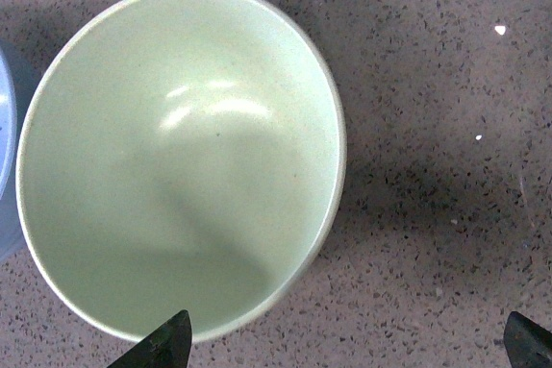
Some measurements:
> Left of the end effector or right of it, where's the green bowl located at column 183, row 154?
left
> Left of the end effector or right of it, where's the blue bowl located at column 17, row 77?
left
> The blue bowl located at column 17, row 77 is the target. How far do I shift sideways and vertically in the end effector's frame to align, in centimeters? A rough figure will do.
13 to the left, then 5 up
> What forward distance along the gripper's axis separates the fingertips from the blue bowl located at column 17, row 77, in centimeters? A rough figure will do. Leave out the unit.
10
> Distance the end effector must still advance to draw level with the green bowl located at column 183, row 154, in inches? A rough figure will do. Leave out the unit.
5
